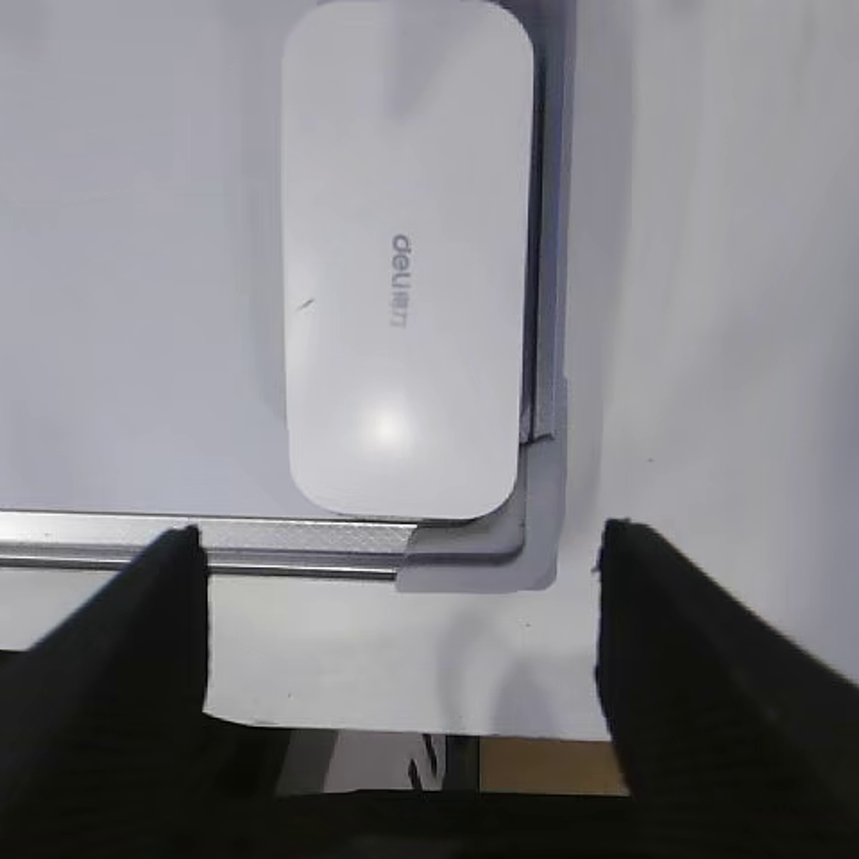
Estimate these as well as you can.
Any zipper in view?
nope
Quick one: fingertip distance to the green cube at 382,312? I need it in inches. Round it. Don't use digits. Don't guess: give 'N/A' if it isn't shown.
N/A
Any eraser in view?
yep
